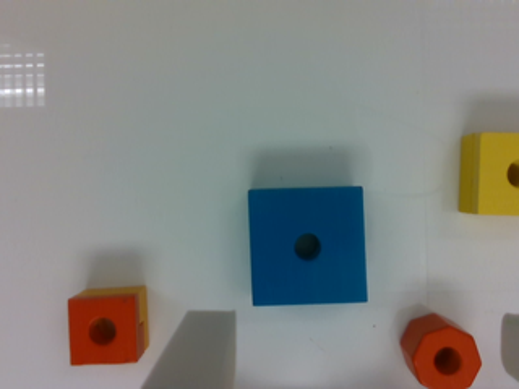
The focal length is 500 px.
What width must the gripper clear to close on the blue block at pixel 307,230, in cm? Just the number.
6.8
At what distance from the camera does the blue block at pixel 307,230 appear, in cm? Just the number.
29.9
